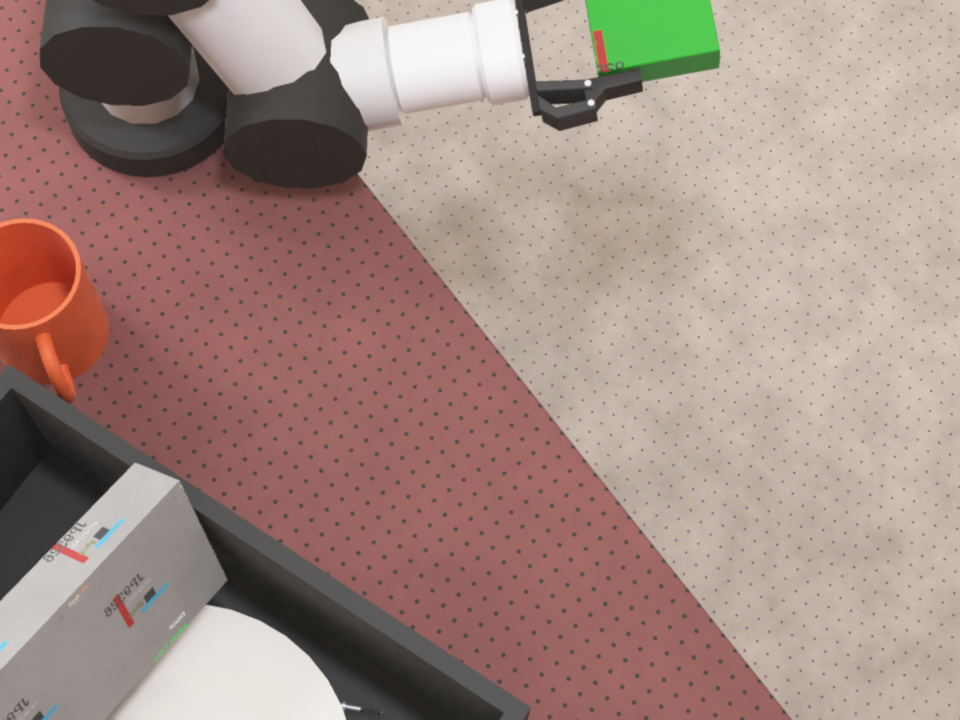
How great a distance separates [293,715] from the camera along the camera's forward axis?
1.043 metres

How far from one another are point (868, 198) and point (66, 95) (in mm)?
1146

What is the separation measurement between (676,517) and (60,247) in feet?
3.122

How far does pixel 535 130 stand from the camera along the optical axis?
2.102 meters

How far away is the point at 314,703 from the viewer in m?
1.045

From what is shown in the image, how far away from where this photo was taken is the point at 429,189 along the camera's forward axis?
206.7 centimetres

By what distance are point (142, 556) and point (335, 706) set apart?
154 millimetres

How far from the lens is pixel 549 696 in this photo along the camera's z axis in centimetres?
112.0

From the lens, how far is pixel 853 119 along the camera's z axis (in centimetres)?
211.6

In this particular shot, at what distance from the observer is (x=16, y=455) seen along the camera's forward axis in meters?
1.132

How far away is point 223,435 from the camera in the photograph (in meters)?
1.186

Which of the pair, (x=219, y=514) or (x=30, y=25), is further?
(x=30, y=25)

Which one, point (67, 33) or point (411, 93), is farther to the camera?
point (411, 93)

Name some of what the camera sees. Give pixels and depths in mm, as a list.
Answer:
- mug (36, 294): 1220 mm

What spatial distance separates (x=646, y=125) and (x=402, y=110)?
3.154 feet

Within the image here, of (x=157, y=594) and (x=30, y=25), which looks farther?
(x=30, y=25)

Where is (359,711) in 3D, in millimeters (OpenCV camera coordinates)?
(-80, 233, 1106)

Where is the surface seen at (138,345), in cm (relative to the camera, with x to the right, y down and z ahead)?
(-24.8, -1.1, 121.0)
